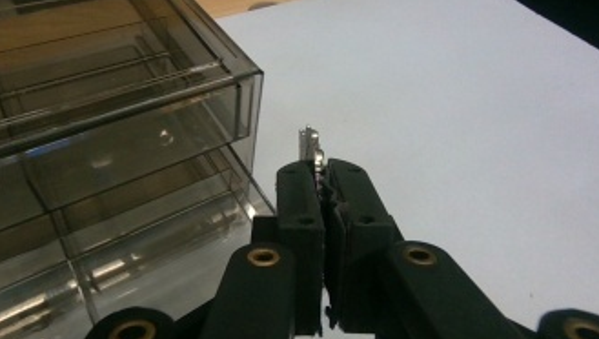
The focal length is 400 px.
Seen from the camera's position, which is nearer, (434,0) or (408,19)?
(408,19)

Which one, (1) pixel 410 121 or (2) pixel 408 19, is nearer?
(1) pixel 410 121

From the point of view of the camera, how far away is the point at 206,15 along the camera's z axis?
0.156m

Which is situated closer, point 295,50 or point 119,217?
point 119,217

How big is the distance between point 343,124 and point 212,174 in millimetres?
139

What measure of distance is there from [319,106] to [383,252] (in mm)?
224

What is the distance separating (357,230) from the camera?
79 mm

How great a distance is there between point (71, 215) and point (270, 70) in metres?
0.200

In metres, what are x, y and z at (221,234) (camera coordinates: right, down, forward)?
(-0.043, 0.035, 0.211)

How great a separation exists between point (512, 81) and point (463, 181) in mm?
142

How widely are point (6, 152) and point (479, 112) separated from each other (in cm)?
31.1

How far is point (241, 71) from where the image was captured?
138 millimetres

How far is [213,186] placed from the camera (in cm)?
17.5

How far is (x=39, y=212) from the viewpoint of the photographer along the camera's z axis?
12.5 centimetres

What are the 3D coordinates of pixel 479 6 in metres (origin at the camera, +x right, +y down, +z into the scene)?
(0.191, -0.173, 0.432)

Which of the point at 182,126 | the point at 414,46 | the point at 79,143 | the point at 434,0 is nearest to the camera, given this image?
the point at 79,143

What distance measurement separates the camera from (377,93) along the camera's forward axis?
31.3 centimetres

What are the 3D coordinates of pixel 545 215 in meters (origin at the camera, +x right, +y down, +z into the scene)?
(0.159, 0.030, 0.261)

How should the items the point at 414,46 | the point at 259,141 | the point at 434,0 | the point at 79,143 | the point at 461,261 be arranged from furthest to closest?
the point at 434,0
the point at 414,46
the point at 259,141
the point at 461,261
the point at 79,143

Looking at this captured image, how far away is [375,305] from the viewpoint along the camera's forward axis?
8.2 cm

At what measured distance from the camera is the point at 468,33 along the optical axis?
1.288ft

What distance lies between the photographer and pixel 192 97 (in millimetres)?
130

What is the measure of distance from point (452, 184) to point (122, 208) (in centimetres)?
20.5
